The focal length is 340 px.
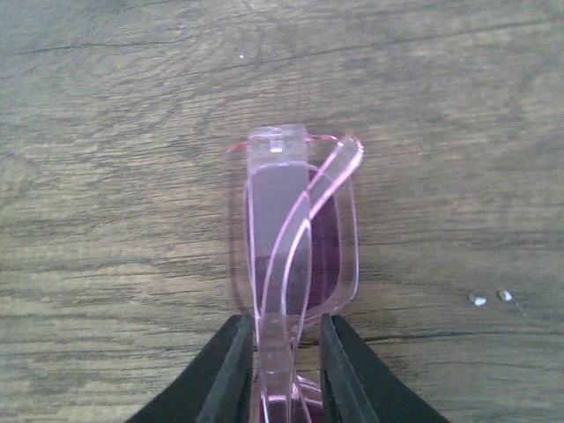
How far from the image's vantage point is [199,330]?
117 millimetres

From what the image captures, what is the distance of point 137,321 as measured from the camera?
0.399 feet

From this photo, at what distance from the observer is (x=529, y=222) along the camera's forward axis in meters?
0.11

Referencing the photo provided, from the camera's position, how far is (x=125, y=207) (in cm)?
13.5

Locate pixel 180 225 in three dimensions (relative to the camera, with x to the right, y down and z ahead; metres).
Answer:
(-0.038, 0.005, 0.130)

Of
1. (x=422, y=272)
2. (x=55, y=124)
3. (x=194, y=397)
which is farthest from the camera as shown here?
(x=55, y=124)

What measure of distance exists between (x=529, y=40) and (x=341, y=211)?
0.317ft

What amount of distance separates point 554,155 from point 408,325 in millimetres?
76

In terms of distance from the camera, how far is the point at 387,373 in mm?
63

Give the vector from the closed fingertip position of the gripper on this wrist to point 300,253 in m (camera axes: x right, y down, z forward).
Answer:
(0.005, -0.020, 0.021)

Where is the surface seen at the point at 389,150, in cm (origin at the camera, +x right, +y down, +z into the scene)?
(3.9, -2.2, 12.4)

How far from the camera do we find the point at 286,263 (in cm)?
11.5

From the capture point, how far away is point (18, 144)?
154 mm

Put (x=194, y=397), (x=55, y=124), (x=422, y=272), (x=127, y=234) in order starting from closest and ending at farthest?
(x=194, y=397) → (x=422, y=272) → (x=127, y=234) → (x=55, y=124)

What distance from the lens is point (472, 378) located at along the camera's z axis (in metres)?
0.10

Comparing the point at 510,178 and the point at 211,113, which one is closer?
the point at 510,178

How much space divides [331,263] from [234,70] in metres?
0.09

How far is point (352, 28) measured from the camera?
0.14 m

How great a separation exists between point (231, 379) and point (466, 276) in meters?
0.08

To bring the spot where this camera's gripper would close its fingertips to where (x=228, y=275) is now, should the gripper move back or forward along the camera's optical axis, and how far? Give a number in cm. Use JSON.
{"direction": "forward", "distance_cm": 2.6}

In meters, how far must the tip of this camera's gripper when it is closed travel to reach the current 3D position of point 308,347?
0.02

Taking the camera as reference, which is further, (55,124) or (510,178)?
(55,124)

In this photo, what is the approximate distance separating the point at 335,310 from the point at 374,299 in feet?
0.04

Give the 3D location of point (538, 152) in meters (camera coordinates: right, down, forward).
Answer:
(0.088, -0.020, 0.116)

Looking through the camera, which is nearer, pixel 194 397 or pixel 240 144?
pixel 194 397

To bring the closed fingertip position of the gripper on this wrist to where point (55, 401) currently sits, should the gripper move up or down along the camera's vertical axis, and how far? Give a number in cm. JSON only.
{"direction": "down", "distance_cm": 3.2}

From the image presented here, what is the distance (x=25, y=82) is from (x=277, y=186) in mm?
140
